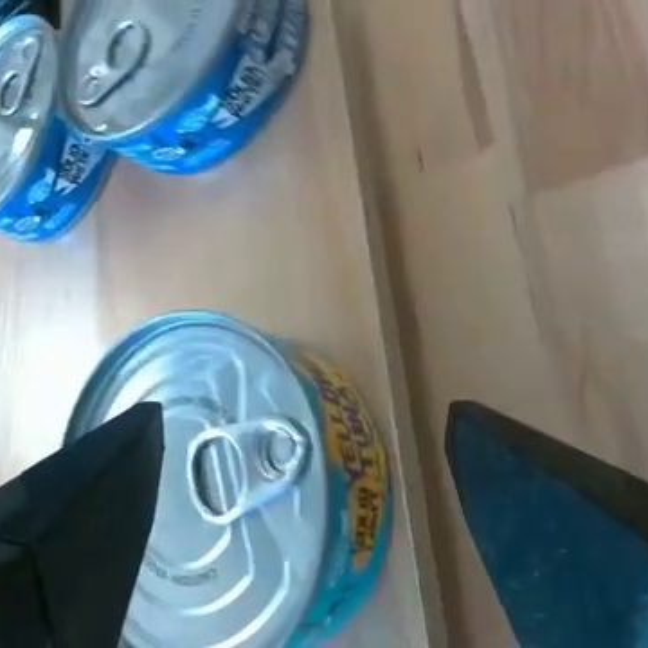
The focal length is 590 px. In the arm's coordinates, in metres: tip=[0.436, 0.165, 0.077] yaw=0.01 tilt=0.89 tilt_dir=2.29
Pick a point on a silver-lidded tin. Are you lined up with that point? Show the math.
Silver-lidded tin: at (240, 486)
Spot straight below the gripper: (332, 434)
Offset right in the image ≈ -0.021 m
Offset up in the image ≈ -0.010 m
Image right, in the arm's axes = (cos(yaw), sin(yaw)) = (cos(0.01), sin(0.01)) = (1.000, 0.010)
Image up, in the arm's axes = (-sin(yaw), cos(yaw)) = (-0.010, 1.000)
Move = offset right × image right + offset up × image up = -0.021 × (1.000, 0.010) + (-0.010) × (-0.010, 1.000) = (-0.021, -0.010) m
New position = tip + move = (0.436, 0.165) + (-0.021, -0.010) = (0.415, 0.155) m
Distance to move = √((-0.021)² + (-0.010)²) = 0.023 m
Lined up (within 0.02 m)? 0.023 ≥ 0.02, so no
